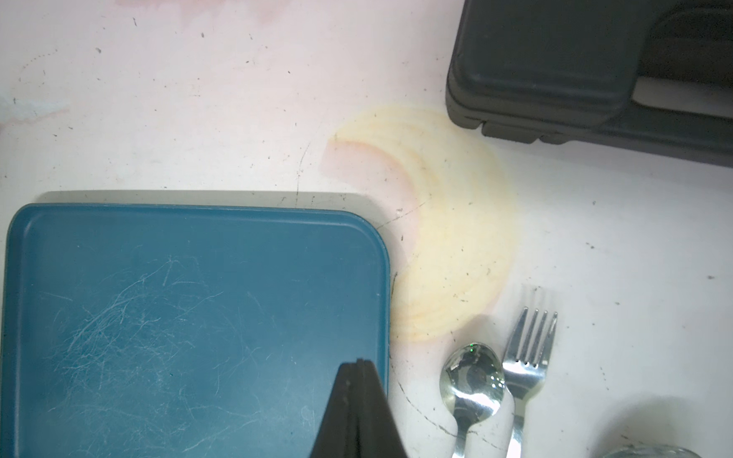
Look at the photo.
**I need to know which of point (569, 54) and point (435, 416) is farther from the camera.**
point (435, 416)

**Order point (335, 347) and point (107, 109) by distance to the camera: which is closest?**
point (335, 347)

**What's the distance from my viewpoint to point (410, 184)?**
19.2 centimetres

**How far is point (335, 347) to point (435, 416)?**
7.6 centimetres

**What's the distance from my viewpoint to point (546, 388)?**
17.6 centimetres

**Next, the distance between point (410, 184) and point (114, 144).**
27.6 centimetres

